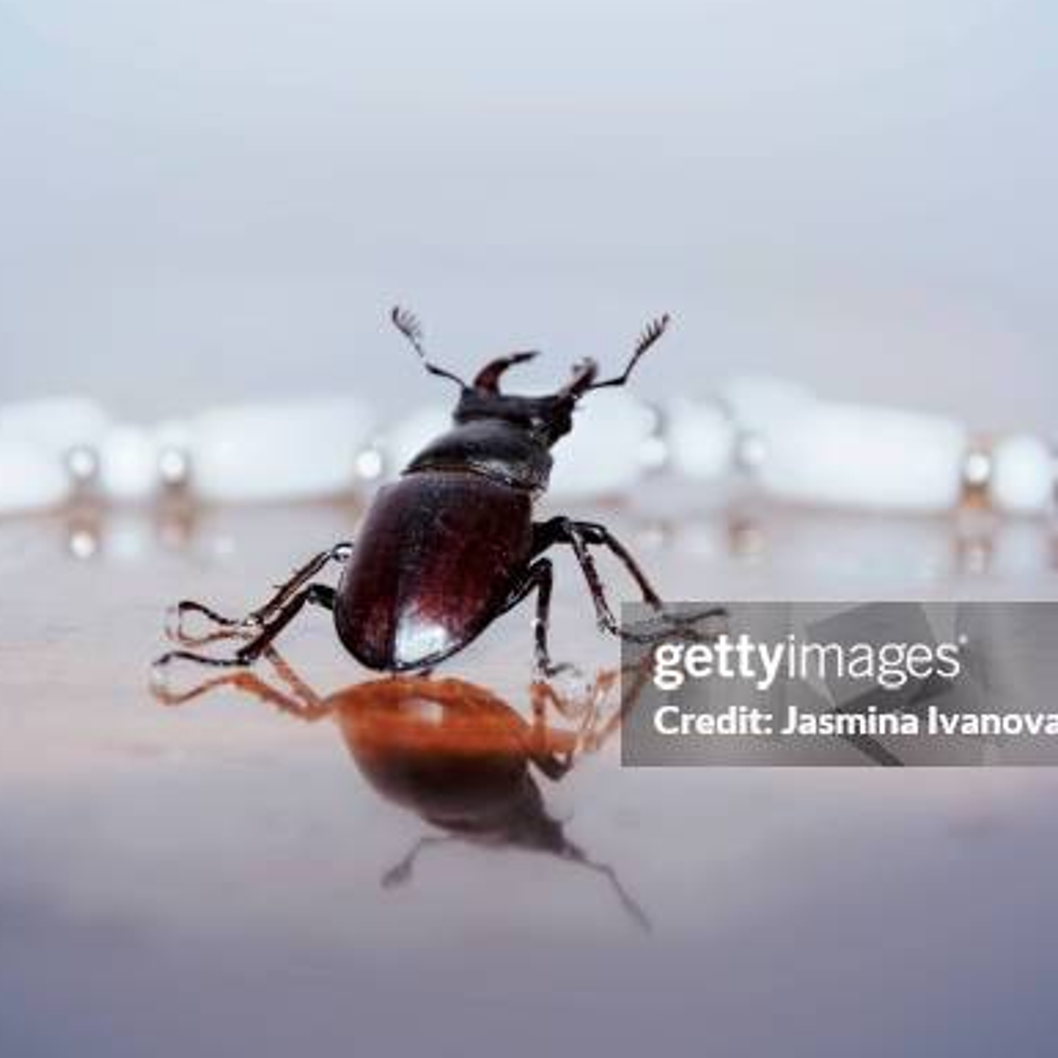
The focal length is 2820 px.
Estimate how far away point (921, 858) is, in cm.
16.6
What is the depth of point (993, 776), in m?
0.179
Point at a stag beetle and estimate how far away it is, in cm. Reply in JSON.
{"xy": [449, 534], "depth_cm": 19.5}
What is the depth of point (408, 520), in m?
0.196
